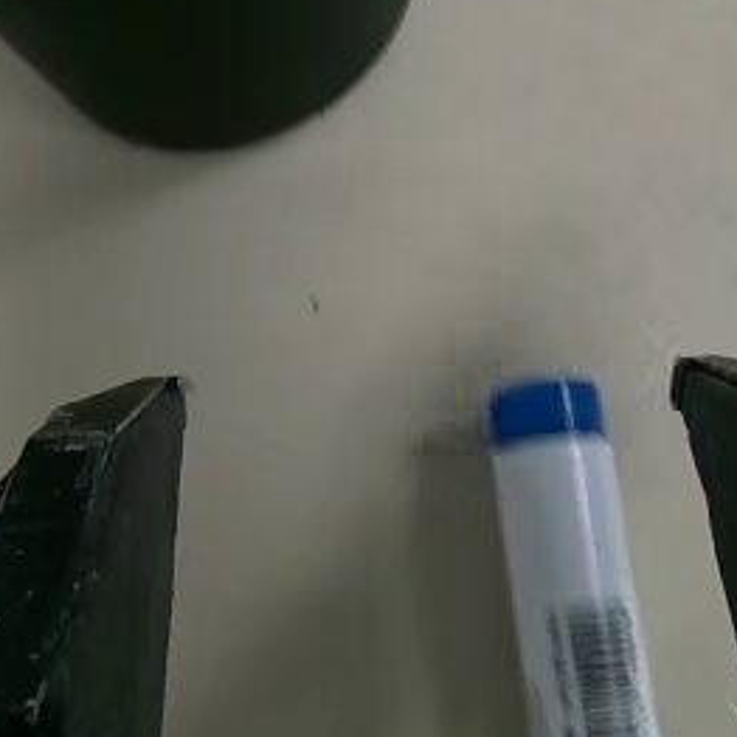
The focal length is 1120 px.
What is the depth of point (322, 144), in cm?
15.4
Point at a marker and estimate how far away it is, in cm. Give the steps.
Pixel: (580, 642)
Edges: (520, 671), (642, 651)
Apparent size = √((642 - 520)² + (671 - 651)²) = 124 px
Real size ≈ 1.2 cm
Distance from the camera = focal length · real size / apparent size = 1120 · 1.2 / 124 = 10.8 cm
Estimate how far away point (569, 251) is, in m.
0.143
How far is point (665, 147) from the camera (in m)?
0.146
